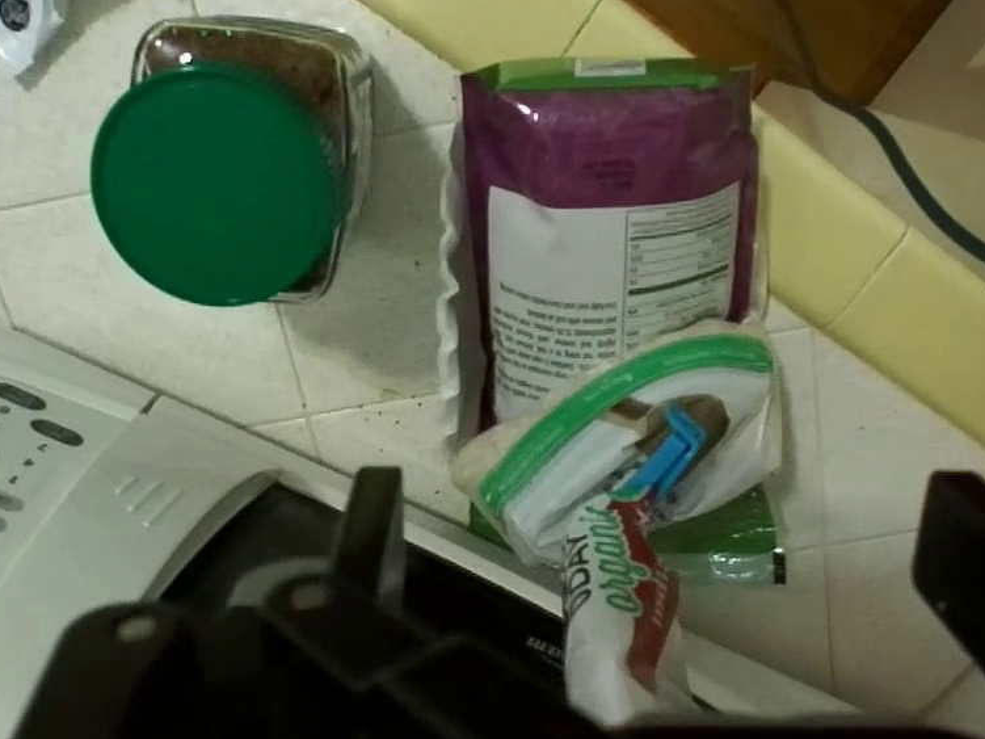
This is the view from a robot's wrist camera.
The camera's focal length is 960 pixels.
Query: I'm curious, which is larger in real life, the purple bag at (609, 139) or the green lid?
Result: The purple bag.
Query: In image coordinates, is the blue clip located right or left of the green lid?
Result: Right.
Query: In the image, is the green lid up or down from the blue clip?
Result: Up.
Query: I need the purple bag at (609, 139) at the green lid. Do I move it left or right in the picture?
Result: Left.
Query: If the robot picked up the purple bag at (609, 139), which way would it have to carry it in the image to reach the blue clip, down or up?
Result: Down.
